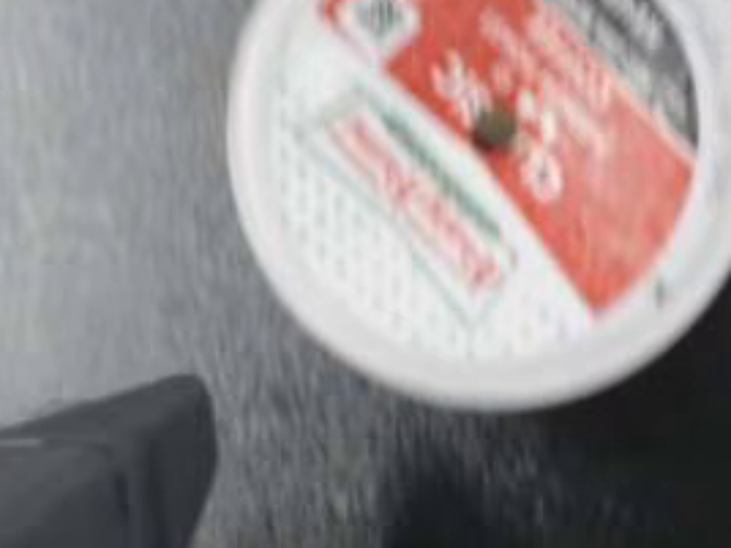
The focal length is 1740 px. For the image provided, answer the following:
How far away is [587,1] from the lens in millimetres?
162

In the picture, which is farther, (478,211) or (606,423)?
(606,423)

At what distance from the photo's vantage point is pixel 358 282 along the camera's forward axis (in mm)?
161

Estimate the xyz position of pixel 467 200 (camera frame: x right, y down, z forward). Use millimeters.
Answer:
(9, -7, 162)

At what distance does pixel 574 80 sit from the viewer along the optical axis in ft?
0.532

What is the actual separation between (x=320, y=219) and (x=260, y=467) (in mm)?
47

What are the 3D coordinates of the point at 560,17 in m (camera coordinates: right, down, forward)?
(0.018, -0.024, 0.163)

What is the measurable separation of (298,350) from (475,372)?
46 mm

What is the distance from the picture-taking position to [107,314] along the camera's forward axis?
204 millimetres

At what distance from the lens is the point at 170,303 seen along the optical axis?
0.203 m

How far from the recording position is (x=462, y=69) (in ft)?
0.537

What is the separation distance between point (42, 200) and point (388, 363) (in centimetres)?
6.3

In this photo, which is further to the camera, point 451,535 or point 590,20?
point 451,535

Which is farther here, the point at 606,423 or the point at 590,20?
the point at 606,423

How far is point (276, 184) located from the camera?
0.163m

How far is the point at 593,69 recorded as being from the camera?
0.531 ft

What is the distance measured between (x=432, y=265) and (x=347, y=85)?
0.061 ft

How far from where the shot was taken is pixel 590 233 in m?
0.160

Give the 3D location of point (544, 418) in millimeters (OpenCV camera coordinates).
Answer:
(20, 16, 197)

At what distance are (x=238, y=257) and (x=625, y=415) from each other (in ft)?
0.158
